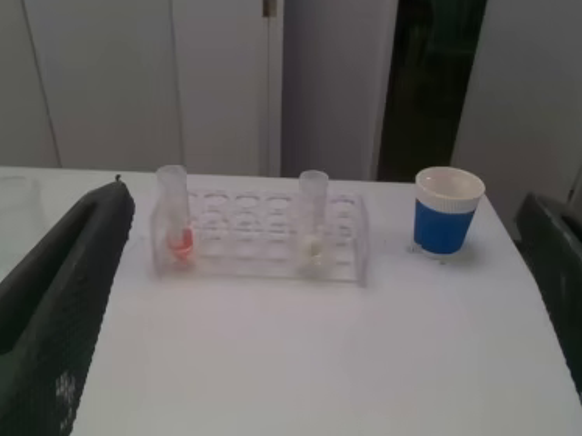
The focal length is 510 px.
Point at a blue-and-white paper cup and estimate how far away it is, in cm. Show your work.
Pixel: (450, 189)
Edge pixels: (447, 255), (451, 168)
Size in pixels = √((451 − 447)² + (255 − 168)²) = 87 px
True size ≈ 10.3 cm
Distance from the camera = focal length × true size ÷ size in pixels = 510 × 10.3 ÷ 87 = 60.4 cm
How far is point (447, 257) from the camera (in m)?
0.605
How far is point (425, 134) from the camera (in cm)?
248.6
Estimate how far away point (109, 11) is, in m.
1.332
